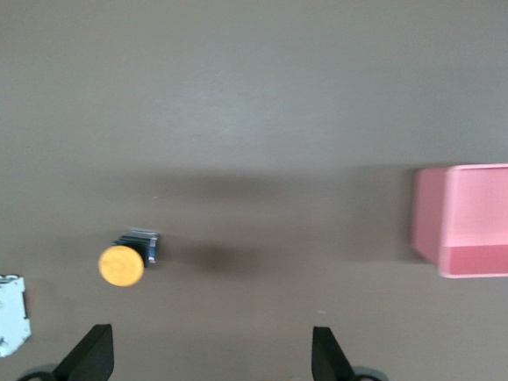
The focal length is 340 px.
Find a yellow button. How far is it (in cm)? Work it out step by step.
Pixel: (122, 265)
Edge pixels: (99, 266), (143, 266)
Size in the image = 143 − 99 = 44 px
Real size ≈ 4.0 cm
Depth = focal length × real size / size in the image = 340 × 4.0 / 44 = 30.9 cm
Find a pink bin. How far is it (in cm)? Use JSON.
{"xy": [465, 206], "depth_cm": 38.5}
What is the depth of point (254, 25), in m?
0.346
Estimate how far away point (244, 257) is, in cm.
39.1
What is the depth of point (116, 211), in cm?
37.8
